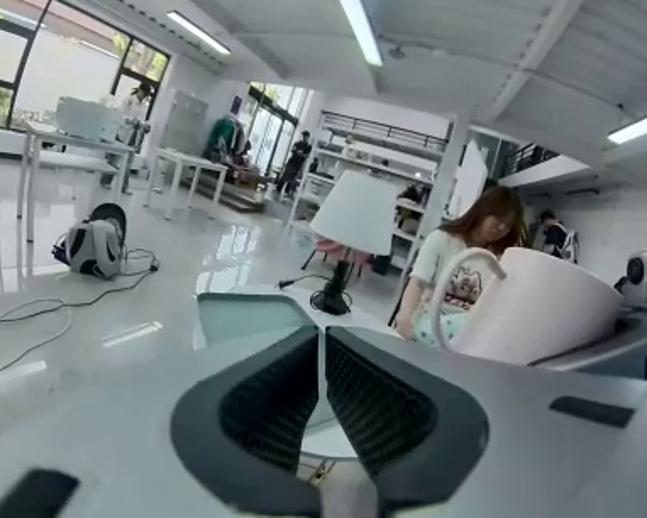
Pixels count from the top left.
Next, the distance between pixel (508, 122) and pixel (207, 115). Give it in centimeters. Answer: About 570 centimeters apart.
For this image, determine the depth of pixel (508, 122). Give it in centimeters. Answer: Roughly 313 centimeters from the viewpoint.
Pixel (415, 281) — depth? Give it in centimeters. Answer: Approximately 113 centimeters.
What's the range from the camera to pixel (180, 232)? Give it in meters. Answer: Looks like 2.51 meters.
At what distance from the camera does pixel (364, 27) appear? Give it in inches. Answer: Roughly 69 inches.
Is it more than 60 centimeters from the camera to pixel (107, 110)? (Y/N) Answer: Y
